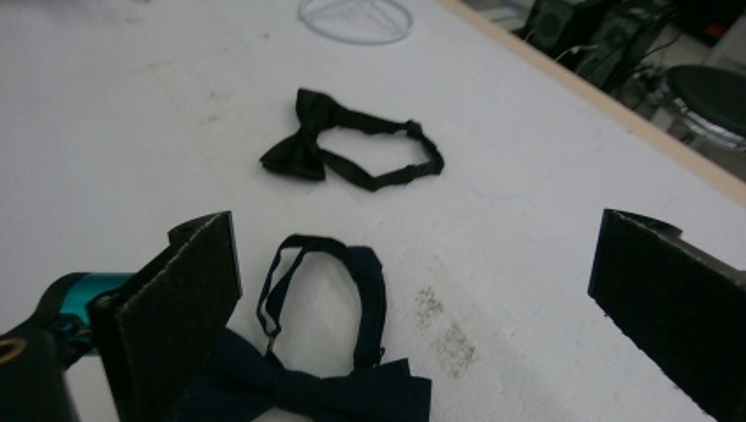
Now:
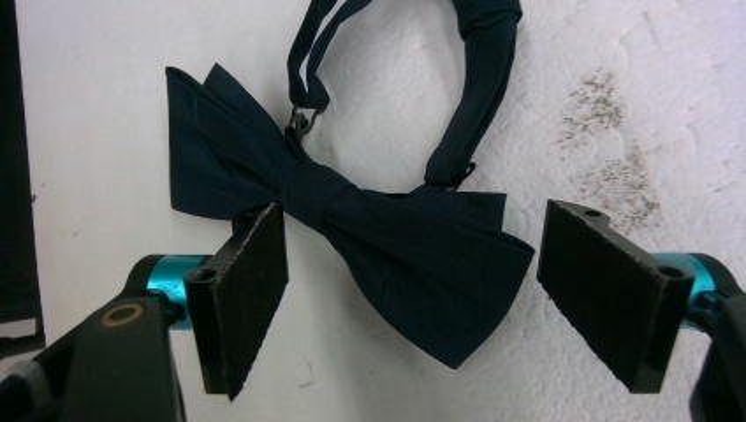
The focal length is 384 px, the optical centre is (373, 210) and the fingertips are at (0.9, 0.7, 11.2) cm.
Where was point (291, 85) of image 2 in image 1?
[261, 323]
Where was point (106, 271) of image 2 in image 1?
out of view
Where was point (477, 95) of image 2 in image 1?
[372, 310]
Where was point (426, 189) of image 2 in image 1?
[360, 369]
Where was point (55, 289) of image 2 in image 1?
out of view
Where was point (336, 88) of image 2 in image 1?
[282, 320]
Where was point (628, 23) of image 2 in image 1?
[429, 261]
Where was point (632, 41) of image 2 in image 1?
[433, 269]
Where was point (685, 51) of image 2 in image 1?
[456, 271]
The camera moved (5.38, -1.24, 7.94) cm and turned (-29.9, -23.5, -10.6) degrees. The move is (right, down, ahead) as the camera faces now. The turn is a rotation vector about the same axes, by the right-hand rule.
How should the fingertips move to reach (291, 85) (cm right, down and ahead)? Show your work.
Match in image 1: (261, 323)
Lens distortion: small
With the camera's turn undone = (261, 323) rotated by (29.9, 23.5, 10.6) degrees = (425, 109)
Disparity in x = 425 - 291 = 134 px
Pixels from centre = 425 - 373 = 52 px
Depth = (focal length × move right - pixels from centre × move ahead) / disparity = (384 × 5.38 - 52 × 7.94) / 134 = (2065.92 - 412.88) / 134 = 1653.04 / 134 = 12.3 cm
Right of the camera = (x - centre x) × depth / focal length = (291 - 373) × 12.3 / 384 = -2.6 cm
Down from the camera = (y - centre y) × depth / focal length = (85 - 210) × 12.3 / 384 = -4.0 cm
Offset = (right, down, depth) - fingertips = (-2.6, -4.0, 12.3) - (0.9, 0.7, 11.2) = (-3.5, -4.7, 1.1) cm
Is that point where the fingertips would close? no
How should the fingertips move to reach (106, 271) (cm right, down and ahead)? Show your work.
Match in image 1: out of view, so can't triangulate
Depth by eye ≈ 14.7 cm
Right of the camera = (x - centre x) × depth / focal length = (106 - 373) × 14.7 / 384 = -10.2 cm
Down from the camera = (y - centre y) × depth / focal length = (271 - 210) × 14.7 / 384 = 2.3 cm
Offset = (right, down, depth) - fingertips = (-10.2, 2.3, 14.7) - (0.9, 0.7, 11.2) = (-11.1, 1.6, 3.5) cm
Is that point where the fingertips would close? no
